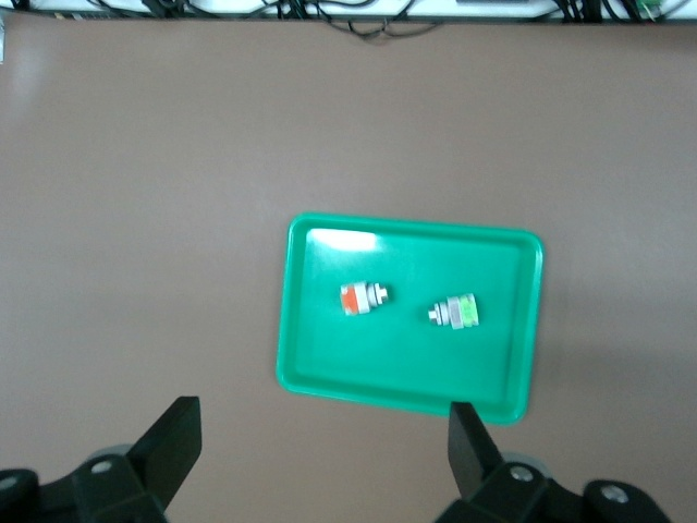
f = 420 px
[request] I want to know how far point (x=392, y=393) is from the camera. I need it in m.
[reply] 0.584
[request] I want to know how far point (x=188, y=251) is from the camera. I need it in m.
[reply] 0.634
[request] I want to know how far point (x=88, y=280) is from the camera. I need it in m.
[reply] 0.663
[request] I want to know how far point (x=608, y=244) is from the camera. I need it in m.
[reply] 0.541
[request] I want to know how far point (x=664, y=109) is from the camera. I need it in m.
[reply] 0.526
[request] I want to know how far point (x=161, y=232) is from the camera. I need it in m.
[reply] 0.640
